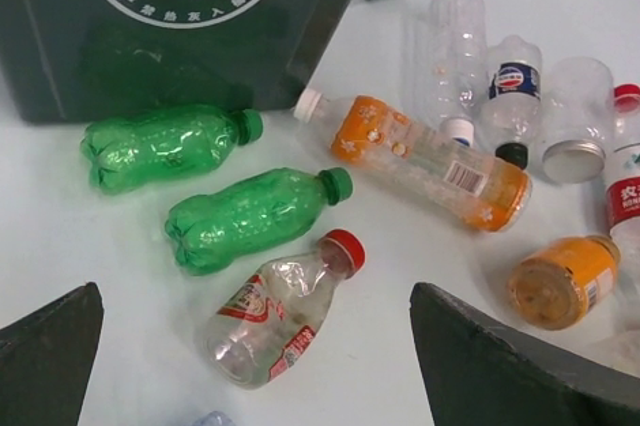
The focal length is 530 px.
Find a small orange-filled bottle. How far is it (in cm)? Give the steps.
Pixel: (484, 189)
Opposite edges: (298, 102), (521, 210)
Apparent span = sqrt((521 - 298)^2 + (210 - 102)^2) = 248 px
Real span ≈ 21.8 cm
Distance from the camera = focal length * real span / apparent span = 530 * 21.8 / 248 = 46.6 cm
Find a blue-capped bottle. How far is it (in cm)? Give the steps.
Pixel: (508, 127)
Opposite edges: (488, 98), (539, 105)
Apparent span = sqrt((539 - 488)^2 + (105 - 98)^2) = 51 px
Real span ≈ 4.9 cm
Distance from the camera = focal length * real span / apparent span = 530 * 4.9 / 51 = 50.9 cm
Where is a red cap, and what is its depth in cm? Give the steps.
Pixel: (345, 240)
Opposite edges: (331, 231), (361, 267)
Apparent span = sqrt((361 - 331)^2 + (267 - 231)^2) = 47 px
Real span ≈ 3.7 cm
Distance from the camera = focal length * real span / apparent span = 530 * 3.7 / 47 = 41.7 cm
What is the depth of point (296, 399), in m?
0.402
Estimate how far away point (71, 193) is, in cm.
44.2
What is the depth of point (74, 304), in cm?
13.0
